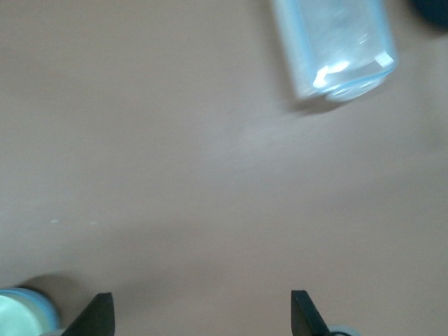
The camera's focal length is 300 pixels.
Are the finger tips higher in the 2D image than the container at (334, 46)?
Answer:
No.
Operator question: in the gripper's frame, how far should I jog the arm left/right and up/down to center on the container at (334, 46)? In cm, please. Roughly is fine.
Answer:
Right 18 centimeters, then up 23 centimeters.
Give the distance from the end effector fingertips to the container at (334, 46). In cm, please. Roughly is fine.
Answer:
42 centimeters.
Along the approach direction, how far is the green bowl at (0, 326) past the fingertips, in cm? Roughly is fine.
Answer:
23 centimeters.
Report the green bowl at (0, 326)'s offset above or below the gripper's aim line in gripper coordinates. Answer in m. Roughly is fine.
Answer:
Down 0.16 meters.
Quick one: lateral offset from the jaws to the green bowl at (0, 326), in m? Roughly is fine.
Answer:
Left 0.29 meters.
